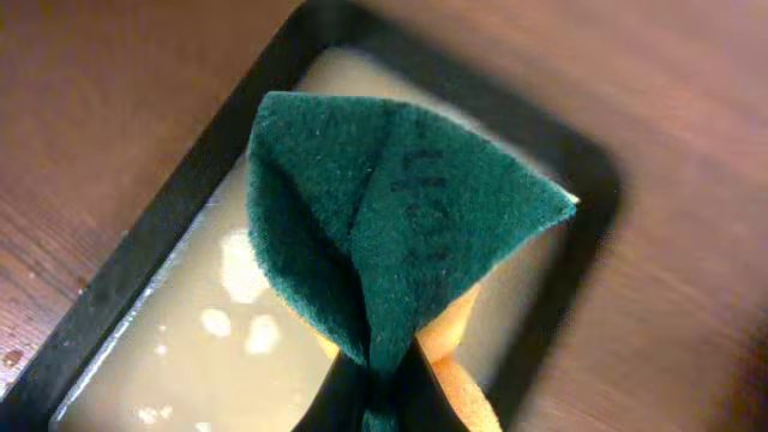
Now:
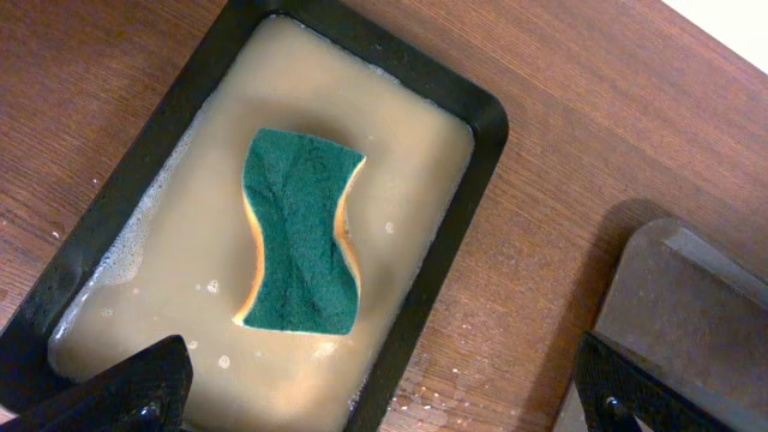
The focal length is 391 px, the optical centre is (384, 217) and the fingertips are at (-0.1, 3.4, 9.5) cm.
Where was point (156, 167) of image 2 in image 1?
[185, 221]
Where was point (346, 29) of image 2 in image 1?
[418, 60]
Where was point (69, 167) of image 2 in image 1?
[100, 216]
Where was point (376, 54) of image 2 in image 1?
[455, 92]
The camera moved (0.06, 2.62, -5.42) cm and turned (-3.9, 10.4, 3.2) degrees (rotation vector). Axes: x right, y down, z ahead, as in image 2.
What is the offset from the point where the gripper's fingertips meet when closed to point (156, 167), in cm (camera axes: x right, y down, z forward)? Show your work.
In image 1: (185, 221)
Lens distortion: small
Without the rotation = (185, 221) rotated by (3.9, -10.4, -3.2) degrees = (85, 208)
Parallax in x = 85 − 156 = -71 px
Pixels from centre = 85 − 384 = -299 px
Depth = (focal length × move right − pixels from centre × move ahead) / parallax = (391 × 0.06 − (-299) × (-5.42)) / (-71) = (23.46 − 1620.58) / (-71) = -1597.12 / (-71) = 22.5 cm
Right of the camera = (x − centre x) × depth / focal length = (156 − 384) × 22.5 / 391 = -13.1 cm
Down from the camera = (y − centre y) × depth / focal length = (167 − 217) × 22.5 / 391 = -2.9 cm
Offset = (right, down, depth) − fingertips = (-13.1, -2.9, 22.5) − (-0.1, 3.4, 9.5) = (-13.0, -6.3, 13.0) cm
Between the fingers? no
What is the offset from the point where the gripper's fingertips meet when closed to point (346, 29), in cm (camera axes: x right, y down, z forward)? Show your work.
In image 1: (418, 60)
Lens distortion: small
Without the rotation = (418, 60) rotated by (3.9, -10.4, -3.2) degrees = (337, 28)
Parallax in x = 337 − 346 = -9 px, too small to triangulate
Depth ≈ 26.2 cm
Right of the camera = (x − centre x) × depth / focal length = (346 − 384) × 26.2 / 391 = -2.5 cm
Down from the camera = (y − centre y) × depth / focal length = (29 − 217) × 26.2 / 391 = -12.6 cm
Offset = (right, down, depth) − fingertips = (-2.5, -12.6, 26.2) − (-0.1, 3.4, 9.5) = (-2.4, -16.0, 16.7) cm
Between the fingers? no
